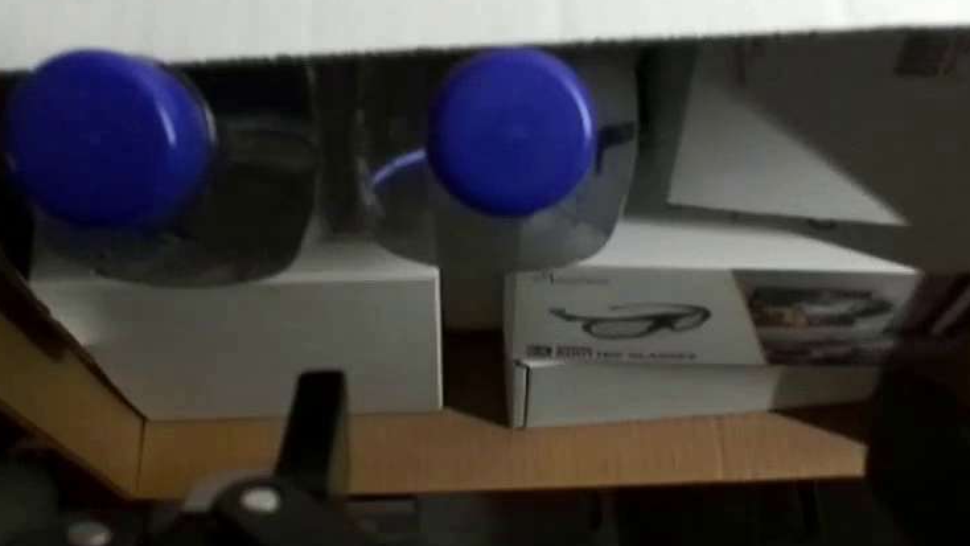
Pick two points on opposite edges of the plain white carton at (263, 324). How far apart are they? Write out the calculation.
Real span ≈ 14.0 cm
Opposite edges: (68, 331), (439, 319)
Span in the image = √((439 − 68)² + (331 − 319)²) = 371 px
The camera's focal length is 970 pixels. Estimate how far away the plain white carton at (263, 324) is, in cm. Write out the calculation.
Distance from the camera = focal length × real span ÷ span in the image = 970 × 14.0 ÷ 371 = 36.6 cm
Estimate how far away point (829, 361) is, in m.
0.394
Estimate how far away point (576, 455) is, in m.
0.467
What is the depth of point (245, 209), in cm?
20.3
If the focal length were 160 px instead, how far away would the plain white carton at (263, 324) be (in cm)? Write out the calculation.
Distance from the camera = focal length × real span ÷ span in the image = 160 × 14.0 ÷ 371 = 6.0 cm
